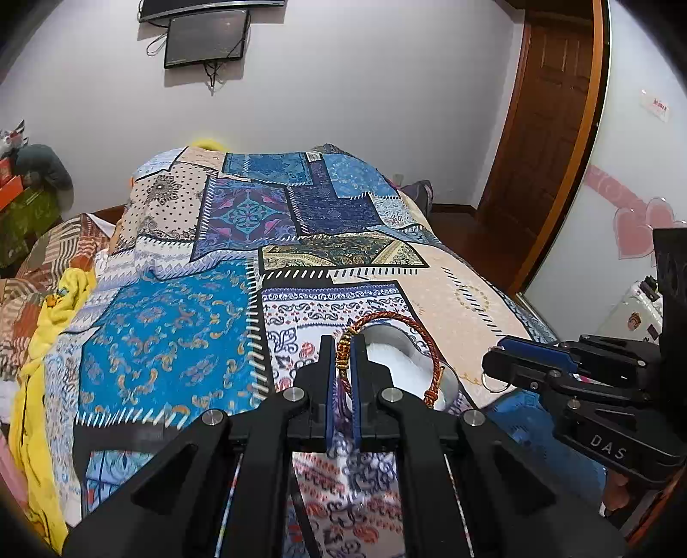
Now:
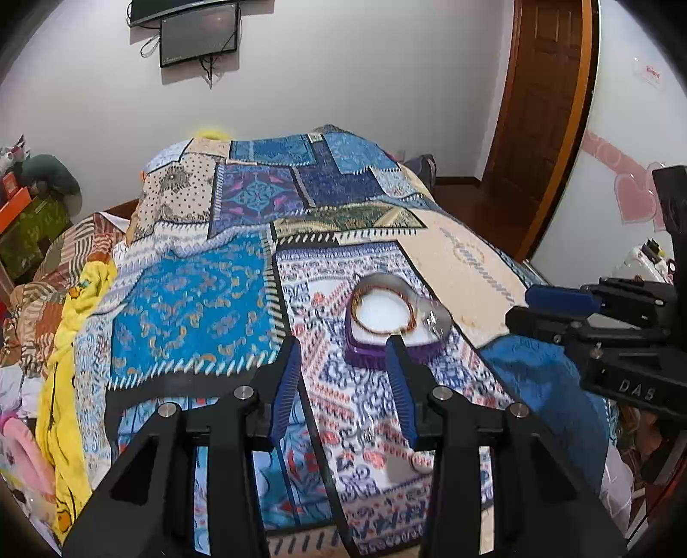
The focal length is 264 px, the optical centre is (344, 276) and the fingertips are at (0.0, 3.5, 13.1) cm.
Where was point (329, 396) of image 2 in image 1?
[317, 465]
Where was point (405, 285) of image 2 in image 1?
[406, 338]
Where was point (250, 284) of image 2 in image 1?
[231, 324]
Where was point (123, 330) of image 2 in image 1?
[92, 361]
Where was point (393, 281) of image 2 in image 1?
[393, 335]
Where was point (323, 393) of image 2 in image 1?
[309, 462]
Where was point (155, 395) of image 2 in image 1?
[122, 446]
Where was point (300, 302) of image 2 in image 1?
[287, 352]
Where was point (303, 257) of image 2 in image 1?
[292, 297]
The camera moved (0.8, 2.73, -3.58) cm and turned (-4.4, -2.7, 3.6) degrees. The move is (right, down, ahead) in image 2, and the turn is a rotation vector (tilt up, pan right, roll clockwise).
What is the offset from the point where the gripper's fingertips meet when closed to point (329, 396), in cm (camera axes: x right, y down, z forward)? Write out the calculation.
In image 1: (317, 465)
Lens distortion: too large to triangulate
Depth by eye ~ 20.1 cm
Right of the camera ~ -1.2 cm
Down from the camera ~ 9.9 cm
From the fingertips = (right, down, depth) - fingertips = (-1.2, 9.9, 20.1) - (0.0, 3.5, 13.1) = (-1.2, 6.4, 7.0) cm
Would closing now pinch that exact spot? no
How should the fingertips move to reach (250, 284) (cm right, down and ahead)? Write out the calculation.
In image 1: (231, 324)
Lens distortion: too large to triangulate
Depth by eye ~ 29.4 cm
Right of the camera ~ -10.9 cm
Down from the camera ~ 0.9 cm
From the fingertips = (right, down, depth) - fingertips = (-10.9, 0.9, 29.4) - (0.0, 3.5, 13.1) = (-10.9, -2.6, 16.3) cm
Would closing now pinch that exact spot? no
